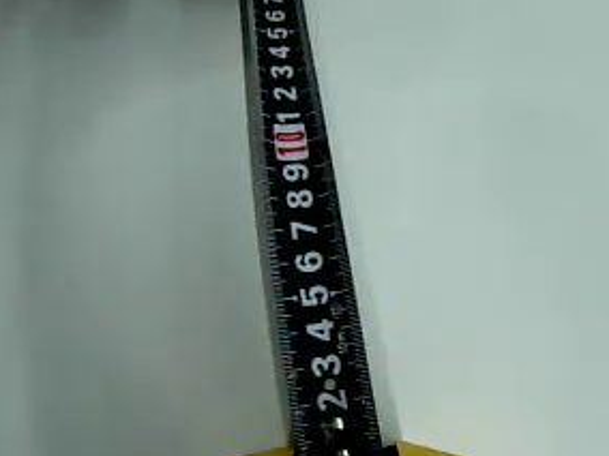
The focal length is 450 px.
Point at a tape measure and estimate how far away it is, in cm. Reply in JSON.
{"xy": [318, 330], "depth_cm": 11.4}
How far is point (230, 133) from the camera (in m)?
0.158
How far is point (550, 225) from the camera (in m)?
0.148
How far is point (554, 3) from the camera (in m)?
0.180
